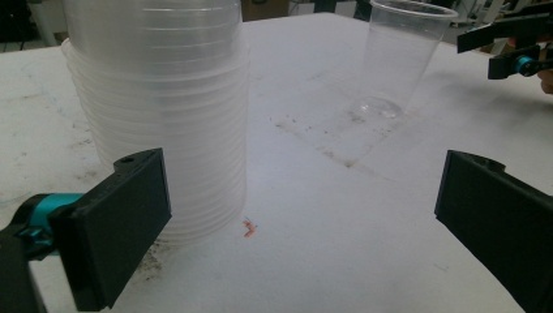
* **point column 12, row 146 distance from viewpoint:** 0.189 meters
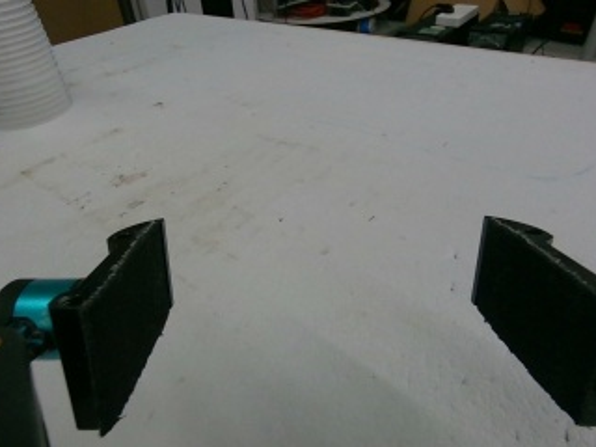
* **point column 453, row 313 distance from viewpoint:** 0.154 meters
